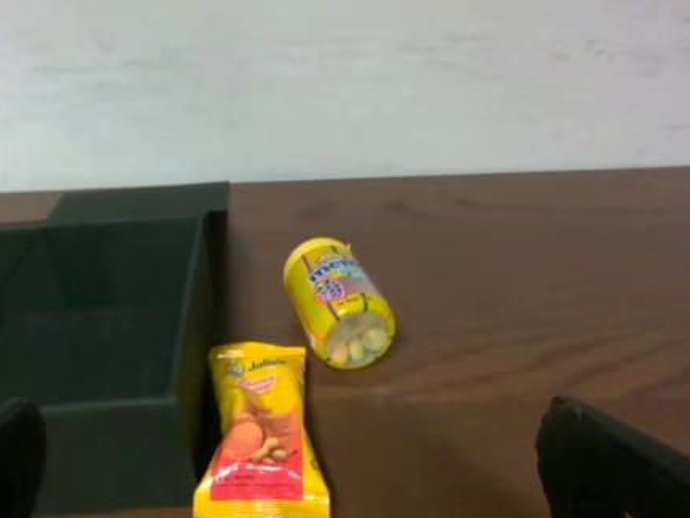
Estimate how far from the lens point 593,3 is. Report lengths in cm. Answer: About 53.8 centimetres from the camera.
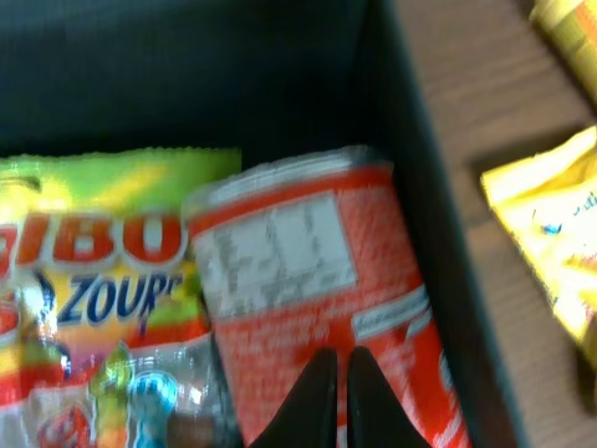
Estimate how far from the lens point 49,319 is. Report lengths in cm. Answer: About 12.1 centimetres from the camera.
